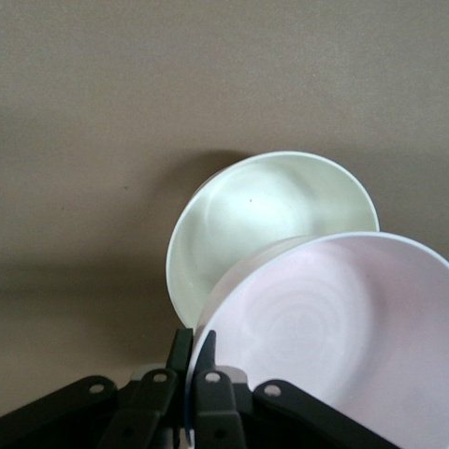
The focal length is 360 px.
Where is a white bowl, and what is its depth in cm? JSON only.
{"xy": [272, 196], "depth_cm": 21.8}
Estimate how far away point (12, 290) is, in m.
0.208
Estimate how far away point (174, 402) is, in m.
0.112
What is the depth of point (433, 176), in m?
0.241
